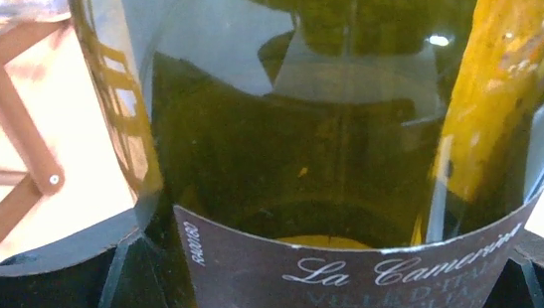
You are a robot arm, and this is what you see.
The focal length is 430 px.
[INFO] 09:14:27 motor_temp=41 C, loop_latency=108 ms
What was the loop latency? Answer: The loop latency was 108 ms.
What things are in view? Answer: A green glass bottle with a label, dark gripper fingers at the lower edges, and a brown frame-like object on the left are in view.
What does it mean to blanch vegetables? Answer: Boil briefly, then cool in ice water.
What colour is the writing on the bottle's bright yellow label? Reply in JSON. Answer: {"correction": "the label is dark, not bright yellow", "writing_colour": "white"}
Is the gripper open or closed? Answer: The gripper looks open, with its dark fingers spread apart at the lower left and right.
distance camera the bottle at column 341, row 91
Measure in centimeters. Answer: 6.1 centimetres.
